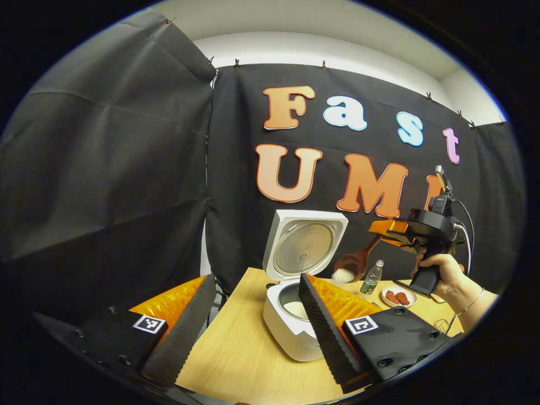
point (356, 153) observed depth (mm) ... 806
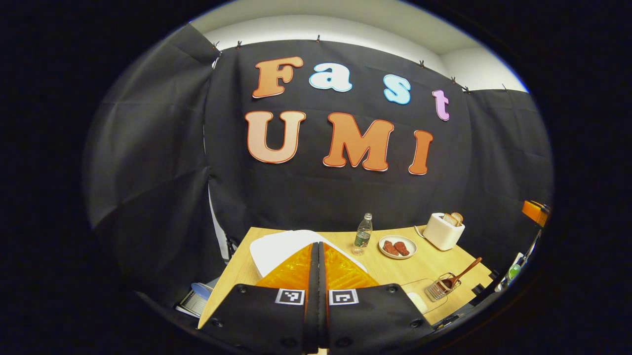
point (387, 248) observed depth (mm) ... 621
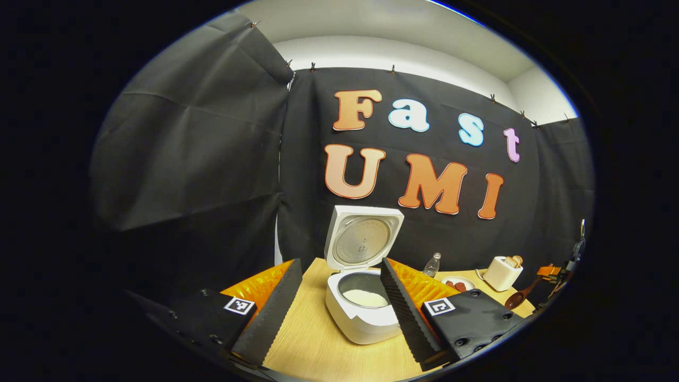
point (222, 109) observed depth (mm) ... 455
